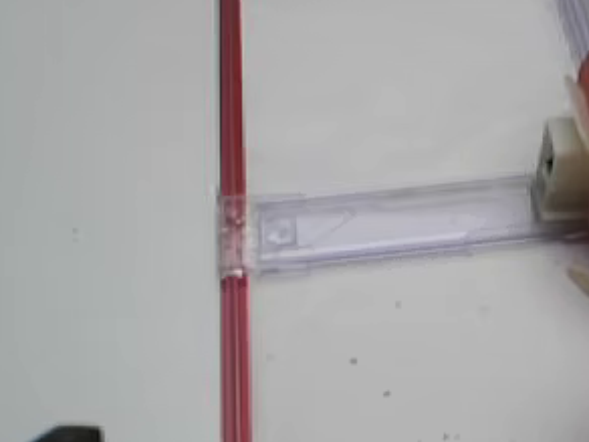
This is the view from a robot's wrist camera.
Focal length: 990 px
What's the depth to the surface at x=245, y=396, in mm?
Depth: 373 mm.
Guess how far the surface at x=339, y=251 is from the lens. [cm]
Roughly 40.7 cm from the viewpoint.
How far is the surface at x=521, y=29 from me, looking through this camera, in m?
0.472 m from the camera.
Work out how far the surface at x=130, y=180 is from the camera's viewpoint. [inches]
I'd say 17.4 in.
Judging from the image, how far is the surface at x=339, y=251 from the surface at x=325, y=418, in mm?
~75 mm
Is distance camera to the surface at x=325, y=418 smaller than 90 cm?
Yes
